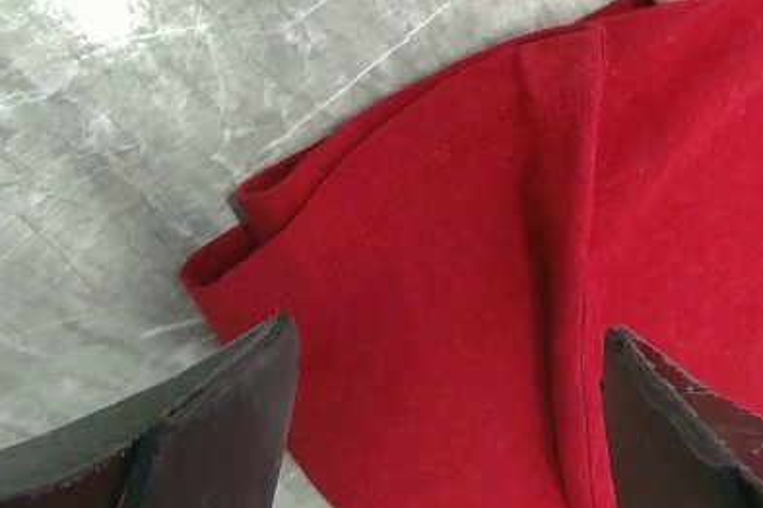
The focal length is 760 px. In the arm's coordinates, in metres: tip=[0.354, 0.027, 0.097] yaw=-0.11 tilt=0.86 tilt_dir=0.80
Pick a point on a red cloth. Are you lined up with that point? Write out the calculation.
Red cloth: pixel (738, 173)
Where the gripper would land if lowered straight down: (300, 259)
Error right in the image ≈ 0.186 m
Error up in the image ≈ 0.009 m
Image right, in the arm's axes = (cos(yaw), sin(yaw)) = (cos(-0.11), sin(-0.11)) = (0.994, -0.110)
Image up, in the arm's axes = (-sin(yaw), cos(yaw)) = (0.110, 0.994)
Move = error right · image right + error up · image up = 0.186 · (0.994, -0.110) + 0.009 · (0.110, 0.994) = (0.186, -0.012) m
Goal = tip + move = (0.354, 0.027) + (0.186, -0.012) = (0.540, 0.015) m
Length of the move = √(0.186² + (-0.012)²) = 0.186 m
Lined up (within 0.02 m)? 0.186 ≥ 0.02, so no
